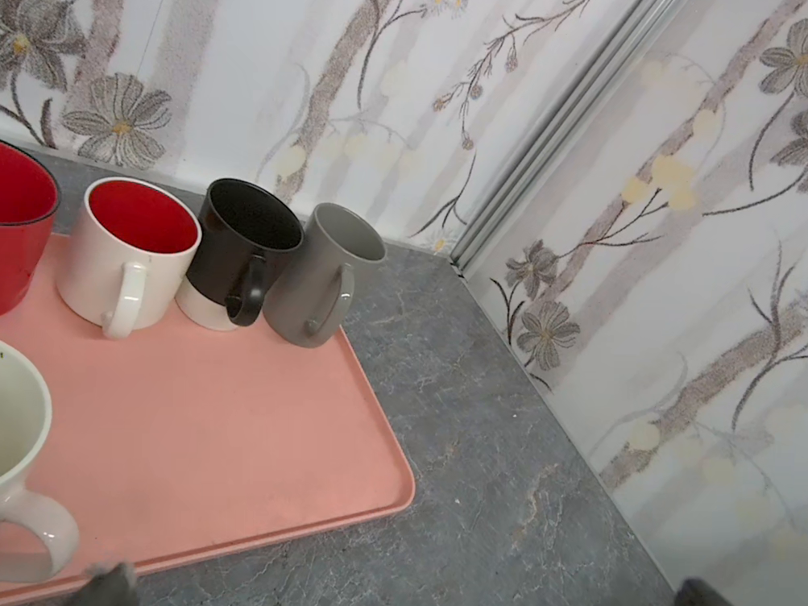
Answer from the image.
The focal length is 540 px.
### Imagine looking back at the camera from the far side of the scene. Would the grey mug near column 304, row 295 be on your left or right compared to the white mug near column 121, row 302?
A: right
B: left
B

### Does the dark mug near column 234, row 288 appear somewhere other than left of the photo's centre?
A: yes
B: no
B

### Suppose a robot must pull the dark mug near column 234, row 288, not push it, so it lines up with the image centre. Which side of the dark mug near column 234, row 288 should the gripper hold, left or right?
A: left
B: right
B

